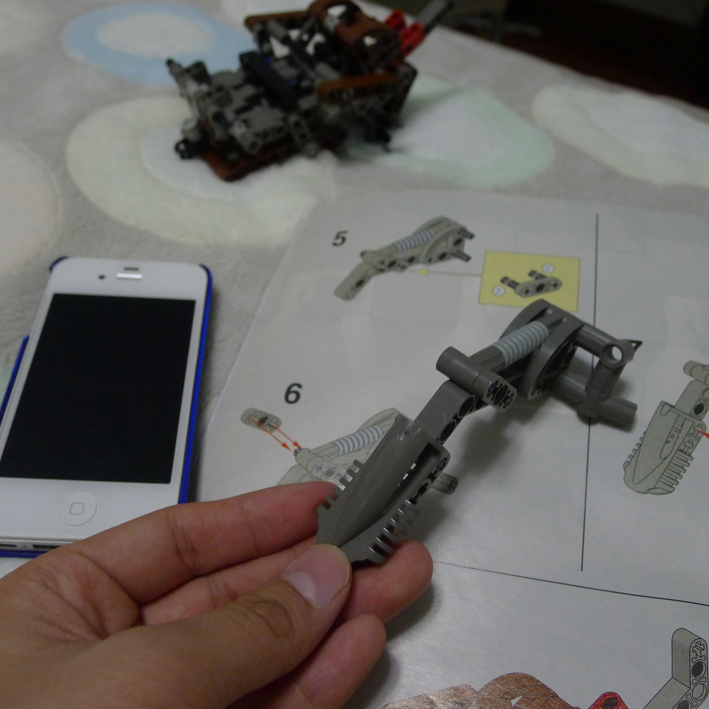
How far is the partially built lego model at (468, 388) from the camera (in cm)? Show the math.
Endpoints: (319, 523), (641, 342)
True size ≈ 10.2 cm
Apparent size = √((641 − 319)² + (523 − 342)²) = 369 px
Focal length ≈ 710 px
Distance from the camera = focal length × true size ÷ apparent size = 710 × 10.2 ÷ 369 = 19.6 cm
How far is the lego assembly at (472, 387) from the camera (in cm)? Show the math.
Endpoints: (319, 521), (640, 342)
True size ≈ 10.1 cm
Apparent size = √((640 − 319)² + (521 − 342)²) = 368 px
Distance from the camera = focal length × true size ÷ apparent size = 710 × 10.1 ÷ 368 = 19.5 cm
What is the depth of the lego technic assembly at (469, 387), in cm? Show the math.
Endpoints: (318, 522), (640, 341)
True size ≈ 10.2 cm
Apparent size = √((640 − 318)² + (522 − 341)²) = 369 px
Distance from the camera = focal length × true size ÷ apparent size = 710 × 10.2 ÷ 369 = 19.6 cm
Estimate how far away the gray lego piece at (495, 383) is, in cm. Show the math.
Endpoints: (318, 523), (640, 342)
True size ≈ 10.2 cm
Apparent size = √((640 − 318)² + (523 − 342)²) = 369 px
Distance from the camera = focal length × true size ÷ apparent size = 710 × 10.2 ÷ 369 = 19.6 cm
